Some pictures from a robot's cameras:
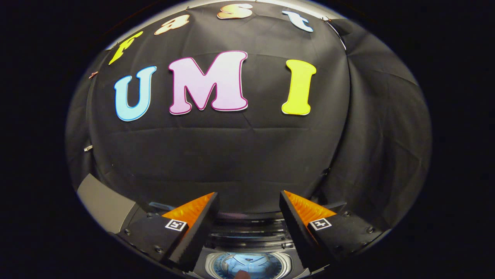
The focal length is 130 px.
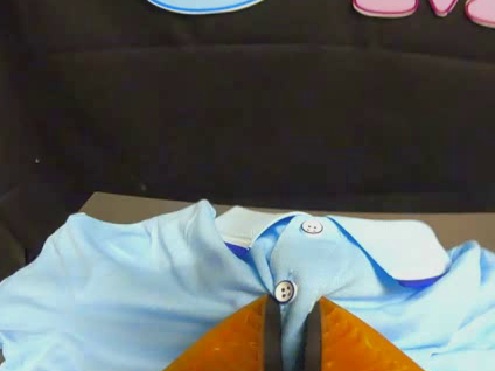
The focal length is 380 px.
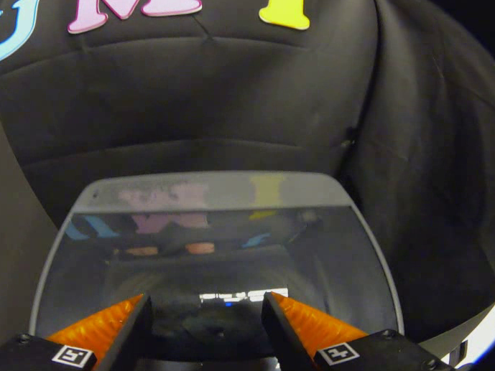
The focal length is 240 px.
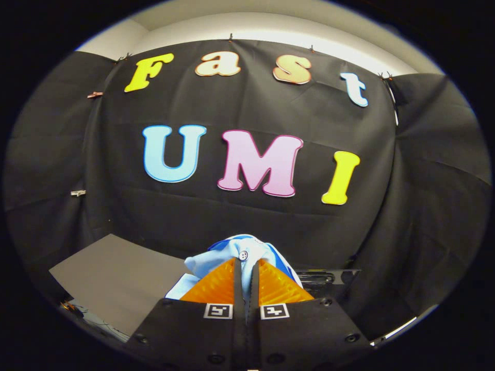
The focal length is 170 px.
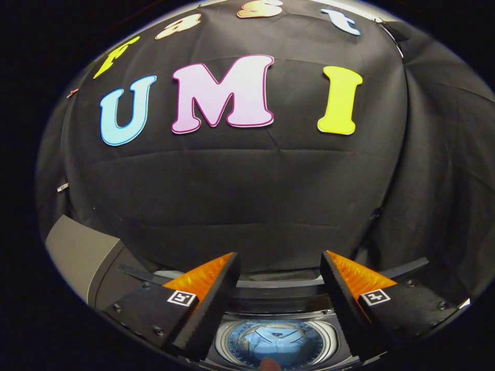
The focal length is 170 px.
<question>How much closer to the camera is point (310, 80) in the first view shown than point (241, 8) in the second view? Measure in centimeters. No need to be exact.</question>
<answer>11 centimetres</answer>
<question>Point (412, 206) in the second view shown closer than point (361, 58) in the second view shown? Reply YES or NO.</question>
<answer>NO</answer>
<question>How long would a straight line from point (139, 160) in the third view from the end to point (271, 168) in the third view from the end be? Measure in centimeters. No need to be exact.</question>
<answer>about 42 centimetres</answer>
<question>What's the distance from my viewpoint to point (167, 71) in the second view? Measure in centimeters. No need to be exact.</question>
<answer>about 68 centimetres</answer>
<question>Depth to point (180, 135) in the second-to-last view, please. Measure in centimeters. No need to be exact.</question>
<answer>about 71 centimetres</answer>
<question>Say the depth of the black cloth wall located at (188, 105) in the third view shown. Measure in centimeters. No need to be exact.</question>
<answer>about 58 centimetres</answer>
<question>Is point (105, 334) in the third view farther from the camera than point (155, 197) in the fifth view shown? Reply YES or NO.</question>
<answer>NO</answer>
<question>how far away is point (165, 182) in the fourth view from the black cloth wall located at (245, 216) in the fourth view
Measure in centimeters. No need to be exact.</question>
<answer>about 43 centimetres</answer>
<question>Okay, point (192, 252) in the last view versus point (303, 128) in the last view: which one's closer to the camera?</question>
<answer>point (303, 128) in the last view</answer>
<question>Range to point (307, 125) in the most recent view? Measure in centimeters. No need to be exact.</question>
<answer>about 50 centimetres</answer>
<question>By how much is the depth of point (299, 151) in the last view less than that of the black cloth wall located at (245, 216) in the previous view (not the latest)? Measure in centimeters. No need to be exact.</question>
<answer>24 centimetres</answer>
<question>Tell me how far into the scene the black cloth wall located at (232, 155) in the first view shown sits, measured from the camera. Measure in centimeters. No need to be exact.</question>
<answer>about 59 centimetres</answer>
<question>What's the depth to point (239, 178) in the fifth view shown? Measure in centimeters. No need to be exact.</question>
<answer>about 59 centimetres</answer>
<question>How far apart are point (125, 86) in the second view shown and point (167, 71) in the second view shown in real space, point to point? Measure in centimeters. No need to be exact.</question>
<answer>about 10 centimetres</answer>
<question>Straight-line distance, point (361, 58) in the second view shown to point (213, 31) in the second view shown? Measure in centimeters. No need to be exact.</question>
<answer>about 27 centimetres</answer>
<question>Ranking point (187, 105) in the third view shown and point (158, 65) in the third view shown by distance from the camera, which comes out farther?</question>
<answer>point (187, 105) in the third view shown</answer>
